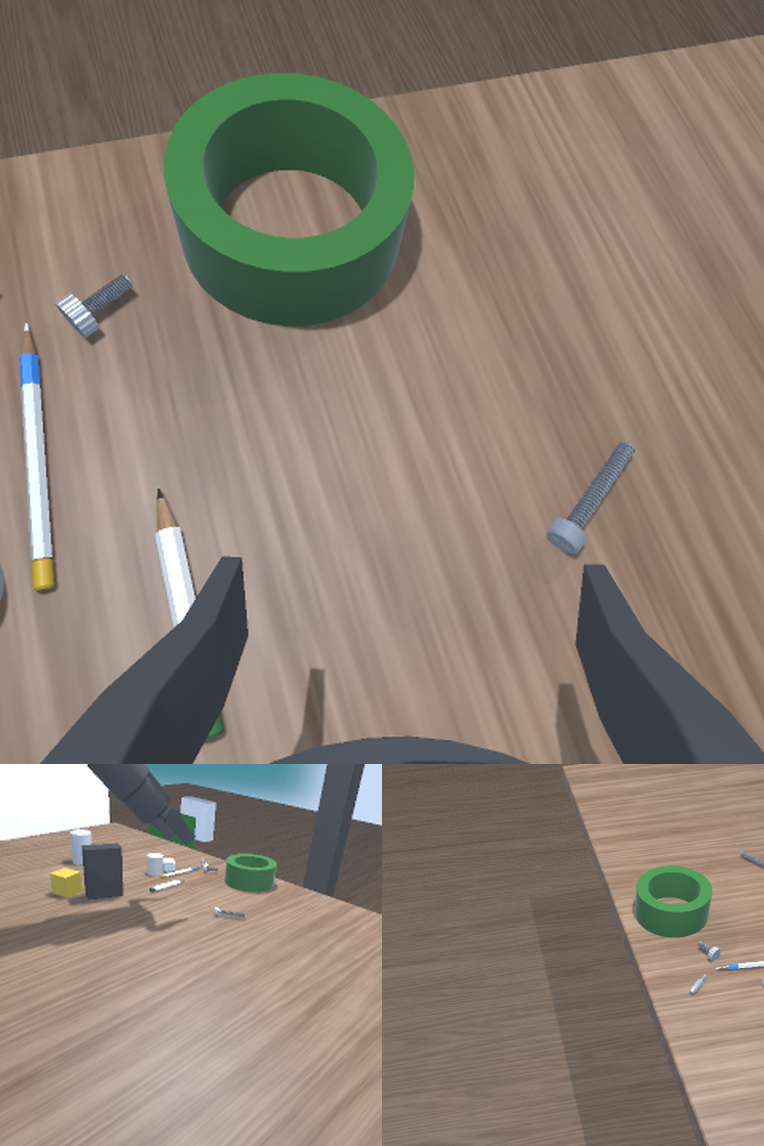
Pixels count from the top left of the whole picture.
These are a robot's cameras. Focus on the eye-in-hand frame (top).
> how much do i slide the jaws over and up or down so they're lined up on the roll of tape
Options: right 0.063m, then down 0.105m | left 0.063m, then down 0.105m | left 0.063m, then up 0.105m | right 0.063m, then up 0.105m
left 0.063m, then up 0.105m
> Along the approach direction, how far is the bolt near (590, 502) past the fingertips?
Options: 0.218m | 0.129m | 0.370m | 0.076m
0.129m
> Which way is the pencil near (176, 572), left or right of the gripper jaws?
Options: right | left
left
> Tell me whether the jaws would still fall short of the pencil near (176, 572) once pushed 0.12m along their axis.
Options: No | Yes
No
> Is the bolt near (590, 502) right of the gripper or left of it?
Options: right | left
right
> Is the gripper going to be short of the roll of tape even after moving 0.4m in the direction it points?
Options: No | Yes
No
